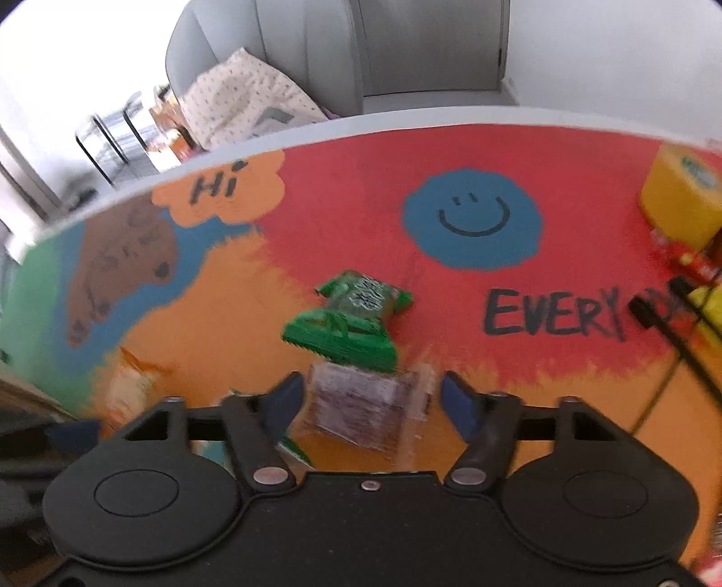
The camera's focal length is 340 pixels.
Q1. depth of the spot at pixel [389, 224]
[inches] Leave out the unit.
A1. 8.6

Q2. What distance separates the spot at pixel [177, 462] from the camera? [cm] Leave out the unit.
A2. 5.4

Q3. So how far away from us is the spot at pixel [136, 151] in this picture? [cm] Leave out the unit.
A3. 167.7

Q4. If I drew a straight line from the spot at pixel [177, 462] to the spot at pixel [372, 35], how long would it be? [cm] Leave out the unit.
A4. 183.5

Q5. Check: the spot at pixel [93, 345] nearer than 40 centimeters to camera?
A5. Yes.

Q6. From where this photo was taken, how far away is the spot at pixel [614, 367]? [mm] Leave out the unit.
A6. 151

